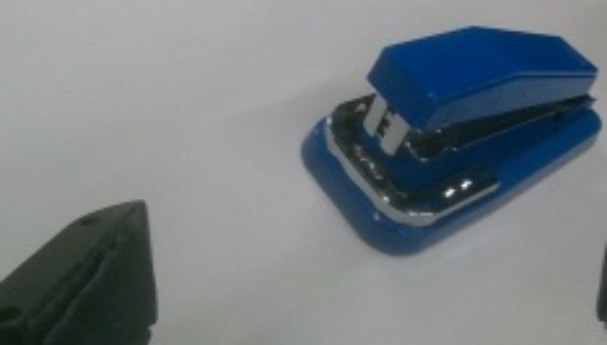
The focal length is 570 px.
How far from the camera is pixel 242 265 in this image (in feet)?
0.545

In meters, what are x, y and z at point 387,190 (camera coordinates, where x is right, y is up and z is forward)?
(0.027, -0.006, 0.177)

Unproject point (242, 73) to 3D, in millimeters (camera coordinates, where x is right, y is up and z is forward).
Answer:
(-23, 38, 219)

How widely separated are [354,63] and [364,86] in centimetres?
1.4

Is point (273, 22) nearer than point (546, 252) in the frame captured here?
No

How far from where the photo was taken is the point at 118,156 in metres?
0.180

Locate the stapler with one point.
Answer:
[460, 128]

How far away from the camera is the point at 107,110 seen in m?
0.191

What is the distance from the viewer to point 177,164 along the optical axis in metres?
0.184

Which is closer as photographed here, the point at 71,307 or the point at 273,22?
the point at 71,307

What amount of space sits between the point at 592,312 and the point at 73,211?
0.558 feet

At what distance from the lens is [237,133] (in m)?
0.199

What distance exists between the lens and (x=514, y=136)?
0.211 metres

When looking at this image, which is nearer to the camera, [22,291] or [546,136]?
[22,291]

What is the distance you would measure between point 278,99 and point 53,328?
0.512 ft

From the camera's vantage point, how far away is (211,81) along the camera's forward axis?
0.695ft

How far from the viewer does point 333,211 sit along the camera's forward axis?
0.613 ft

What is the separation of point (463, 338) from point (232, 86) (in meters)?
0.120
